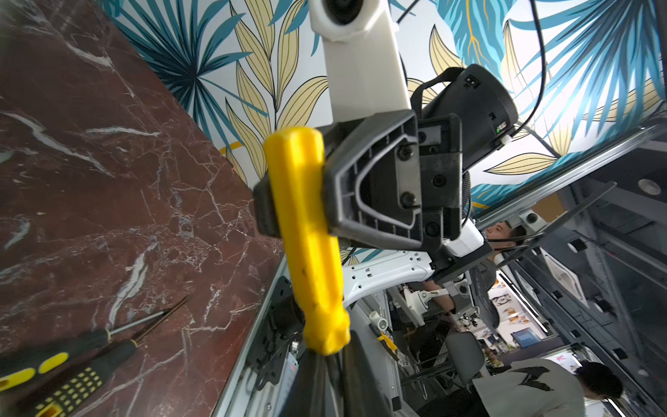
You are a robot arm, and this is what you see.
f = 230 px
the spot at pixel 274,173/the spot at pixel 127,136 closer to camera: spot at pixel 274,173
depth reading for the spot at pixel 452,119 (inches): 4.8
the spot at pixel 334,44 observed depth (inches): 4.9
